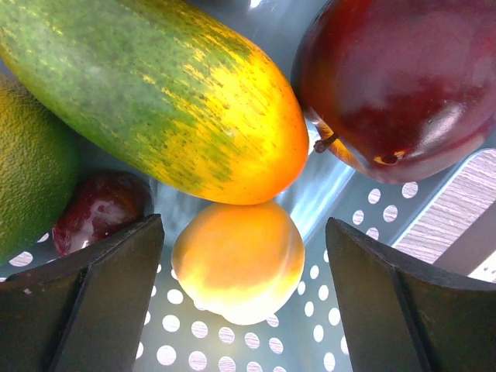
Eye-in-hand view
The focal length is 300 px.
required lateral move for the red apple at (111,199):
left
